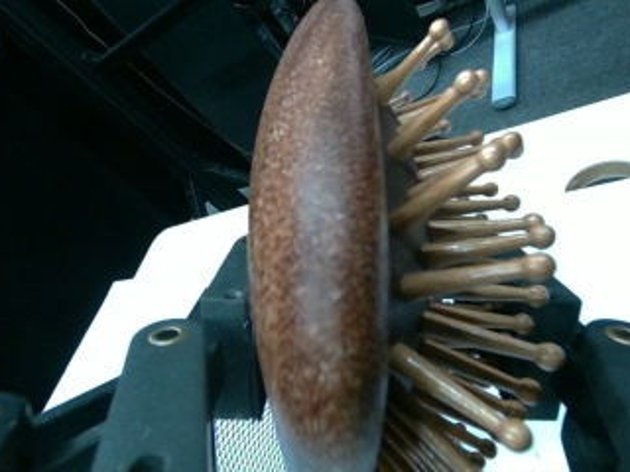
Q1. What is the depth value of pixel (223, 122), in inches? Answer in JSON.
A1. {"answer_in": 62.1}

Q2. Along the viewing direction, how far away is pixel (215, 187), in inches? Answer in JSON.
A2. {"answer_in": 61.7}

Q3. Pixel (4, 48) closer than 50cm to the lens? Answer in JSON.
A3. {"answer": false}

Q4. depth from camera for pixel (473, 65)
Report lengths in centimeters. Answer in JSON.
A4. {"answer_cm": 142.4}

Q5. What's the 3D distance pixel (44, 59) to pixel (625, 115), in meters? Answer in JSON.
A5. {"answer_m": 1.346}

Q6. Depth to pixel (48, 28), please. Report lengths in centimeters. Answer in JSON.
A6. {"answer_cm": 114.1}

